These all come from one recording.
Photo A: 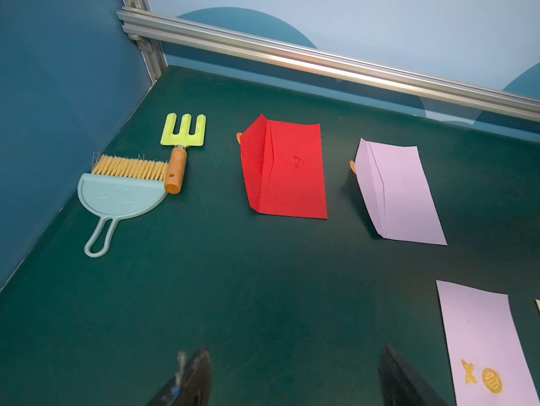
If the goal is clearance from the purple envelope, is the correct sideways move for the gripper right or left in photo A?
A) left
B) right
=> A) left
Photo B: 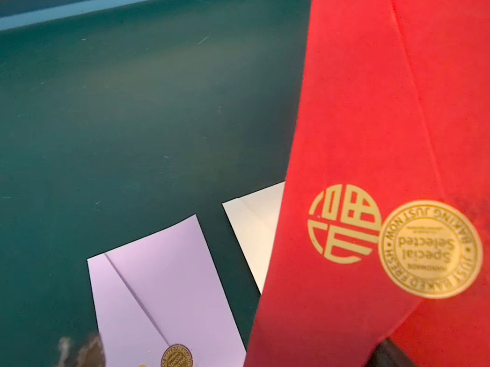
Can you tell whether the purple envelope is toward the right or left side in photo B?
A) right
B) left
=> B) left
